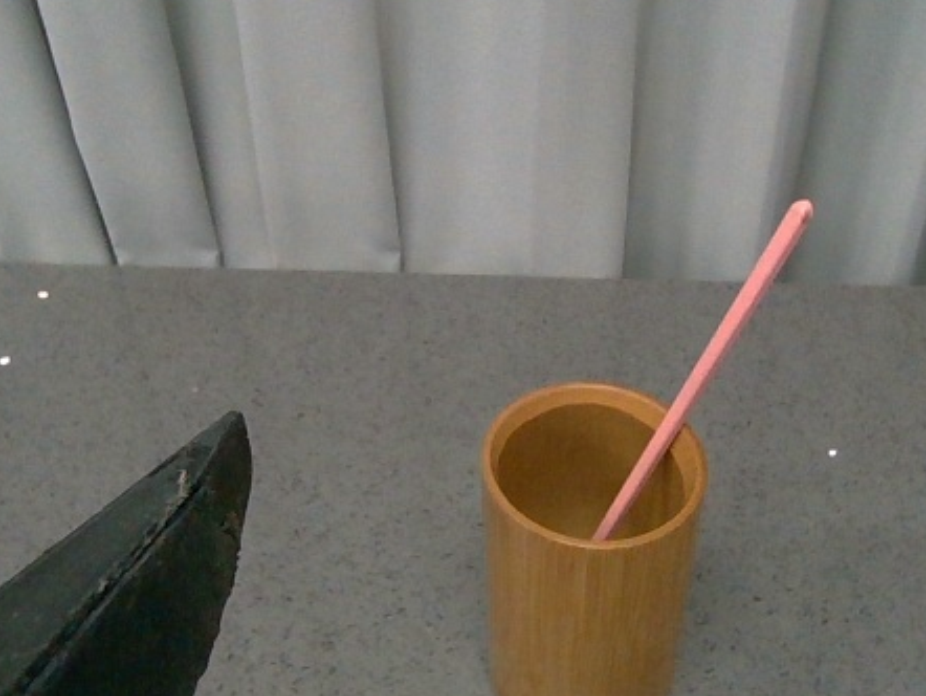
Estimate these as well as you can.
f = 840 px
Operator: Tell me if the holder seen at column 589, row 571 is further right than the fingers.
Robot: yes
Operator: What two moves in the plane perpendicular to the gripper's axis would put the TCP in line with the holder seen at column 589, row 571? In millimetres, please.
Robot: right by 19 millimetres, down by 166 millimetres
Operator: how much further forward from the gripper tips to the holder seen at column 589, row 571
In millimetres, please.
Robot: 113 millimetres
